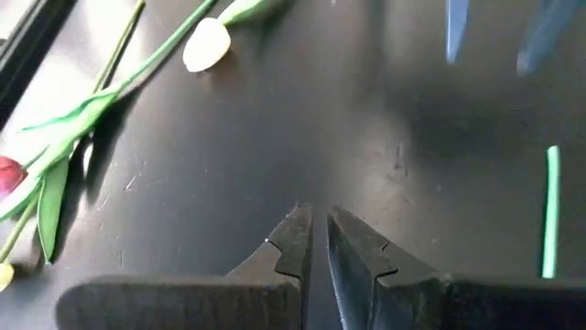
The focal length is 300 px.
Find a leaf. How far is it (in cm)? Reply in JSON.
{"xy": [56, 178], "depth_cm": 23.9}
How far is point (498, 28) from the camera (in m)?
0.232
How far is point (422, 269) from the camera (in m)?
0.062
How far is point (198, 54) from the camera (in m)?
0.254
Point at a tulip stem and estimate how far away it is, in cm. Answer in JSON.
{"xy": [27, 212], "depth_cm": 23.0}
